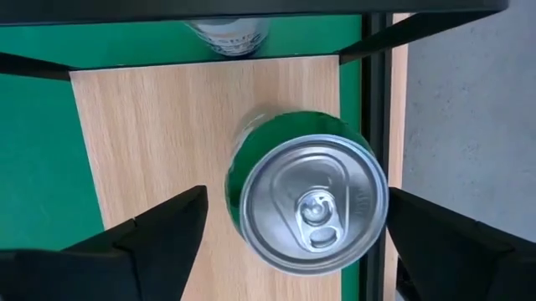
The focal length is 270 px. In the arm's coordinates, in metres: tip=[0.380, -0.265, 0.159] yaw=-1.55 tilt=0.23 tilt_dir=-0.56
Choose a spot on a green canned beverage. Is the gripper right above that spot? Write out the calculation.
Green canned beverage: pixel (306, 201)
Where the gripper would land: (297, 196)
Offset right in the image ≈ -0.003 m
Offset up in the image ≈ 0.006 m
Image right, in the arm's axes = (cos(yaw), sin(yaw)) = (cos(-1.55), sin(-1.55)) = (0.021, -1.000)
Image up, in the arm's axes = (-sin(yaw), cos(yaw)) = (1.000, 0.021)
Move = offset right · image right + offset up · image up = -0.003 · (0.021, -1.000) + 0.006 · (1.000, 0.021) = (0.006, 0.003) m
Goal = tip + move = (0.380, -0.265) + (0.006, 0.003) = (0.386, -0.262) m
Length of the move = √(0.006² + 0.003²) = 0.007 m
Lined up (within 0.02 m)? 0.007 < 0.02, so yes
